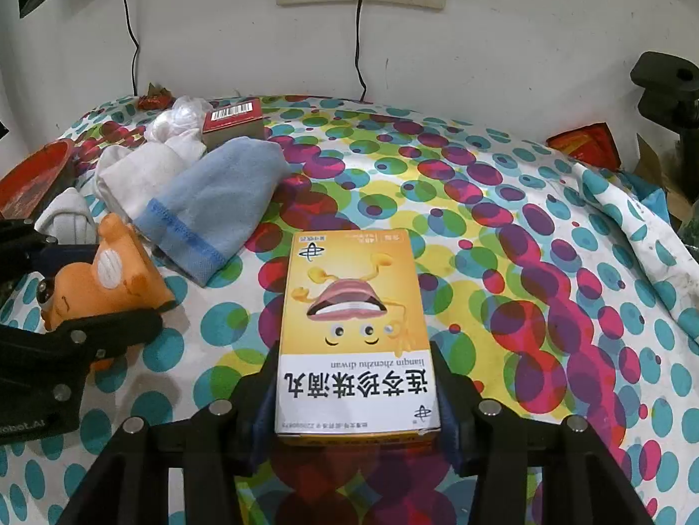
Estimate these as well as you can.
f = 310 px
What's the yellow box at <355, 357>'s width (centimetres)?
5.0 cm.
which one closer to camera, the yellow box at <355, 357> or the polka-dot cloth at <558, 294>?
The yellow box.
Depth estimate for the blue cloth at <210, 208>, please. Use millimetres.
151 mm.
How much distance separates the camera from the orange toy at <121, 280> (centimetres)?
10.6 cm.
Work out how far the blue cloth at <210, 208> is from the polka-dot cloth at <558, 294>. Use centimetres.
20.0 cm.
